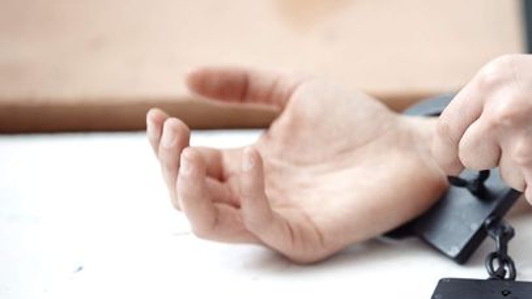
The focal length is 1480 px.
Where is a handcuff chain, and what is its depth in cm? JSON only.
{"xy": [499, 255], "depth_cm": 60.8}
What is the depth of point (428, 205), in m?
0.655
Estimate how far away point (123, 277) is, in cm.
62.6
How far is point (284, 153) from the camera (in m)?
0.682
